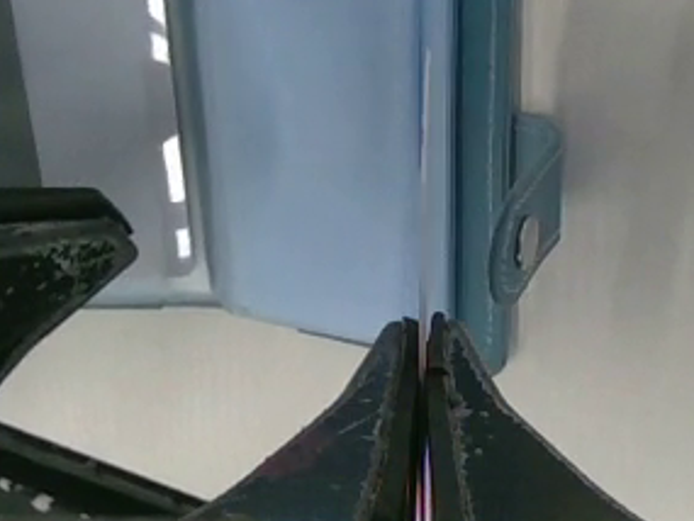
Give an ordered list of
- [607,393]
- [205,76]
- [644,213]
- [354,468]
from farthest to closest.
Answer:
[205,76]
[607,393]
[644,213]
[354,468]

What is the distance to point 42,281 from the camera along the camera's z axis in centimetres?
19.2

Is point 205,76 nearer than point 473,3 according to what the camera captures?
No

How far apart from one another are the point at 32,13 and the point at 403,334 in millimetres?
146

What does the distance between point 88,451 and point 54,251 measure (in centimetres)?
15.6

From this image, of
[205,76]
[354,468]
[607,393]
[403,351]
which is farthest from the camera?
[205,76]

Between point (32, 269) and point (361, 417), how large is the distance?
0.107 meters

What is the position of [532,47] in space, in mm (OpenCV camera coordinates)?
(39, -45, 195)

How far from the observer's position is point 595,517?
0.249 ft

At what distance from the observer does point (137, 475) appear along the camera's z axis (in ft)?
1.048

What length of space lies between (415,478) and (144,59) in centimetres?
17.4

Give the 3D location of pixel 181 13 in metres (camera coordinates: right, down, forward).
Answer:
(-0.040, -0.060, 0.234)

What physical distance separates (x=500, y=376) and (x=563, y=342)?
20 mm

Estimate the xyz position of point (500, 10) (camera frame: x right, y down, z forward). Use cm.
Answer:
(3.2, -5.2, 19.4)

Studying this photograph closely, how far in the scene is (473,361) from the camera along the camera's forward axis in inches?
4.79

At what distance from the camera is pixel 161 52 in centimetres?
23.7

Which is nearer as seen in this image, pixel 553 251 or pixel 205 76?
pixel 553 251

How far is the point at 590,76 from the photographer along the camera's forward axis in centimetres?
19.0

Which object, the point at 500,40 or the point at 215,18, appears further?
the point at 215,18

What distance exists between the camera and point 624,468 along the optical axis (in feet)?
0.721

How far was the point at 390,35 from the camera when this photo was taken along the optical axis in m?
0.205

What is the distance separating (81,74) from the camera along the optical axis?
0.240 m

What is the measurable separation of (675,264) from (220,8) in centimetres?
12.1
